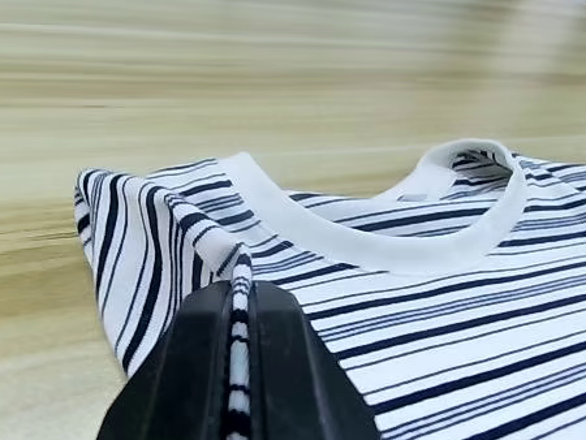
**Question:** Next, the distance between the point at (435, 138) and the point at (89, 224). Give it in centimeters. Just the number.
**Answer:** 23.8

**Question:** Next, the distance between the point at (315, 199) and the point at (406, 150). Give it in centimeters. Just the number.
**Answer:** 11.8

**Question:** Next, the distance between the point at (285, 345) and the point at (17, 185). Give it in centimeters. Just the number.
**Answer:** 16.0

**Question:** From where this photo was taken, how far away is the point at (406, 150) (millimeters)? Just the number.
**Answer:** 272

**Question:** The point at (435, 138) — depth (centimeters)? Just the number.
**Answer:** 29.4

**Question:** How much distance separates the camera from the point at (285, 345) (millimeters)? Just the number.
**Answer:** 67

